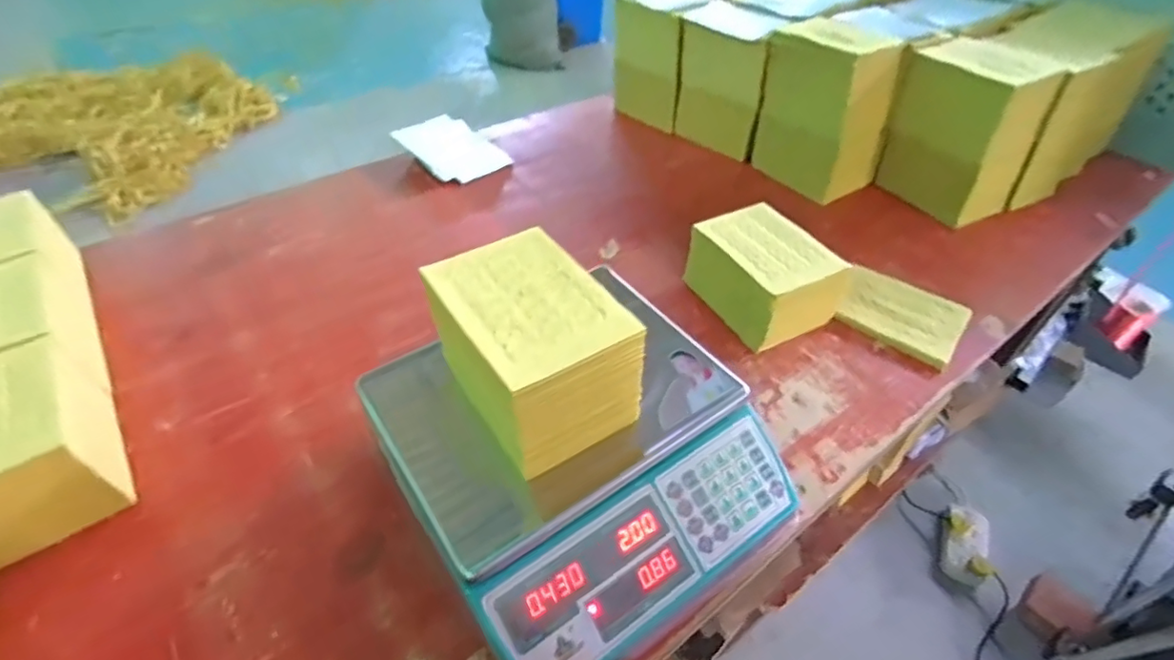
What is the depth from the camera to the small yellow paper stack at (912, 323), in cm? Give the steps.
Edges: (848, 289), (959, 340)
Real size across the view ≈ 16.2 cm
Apparent size = √((959 - 848)² + (340 - 289)²) = 122 px
Focal length ≈ 560 px
Distance = focal length · real size / apparent size = 560 · 16.2 / 122 = 74.4 cm
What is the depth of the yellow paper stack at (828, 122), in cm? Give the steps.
Edges: (844, 22), (804, 196)
Real size across the view ≈ 30.2 cm
Apparent size = √((844 - 804)² + (196 - 22)²) = 179 px
Distance = focal length · real size / apparent size = 560 · 30.2 / 179 = 94.5 cm
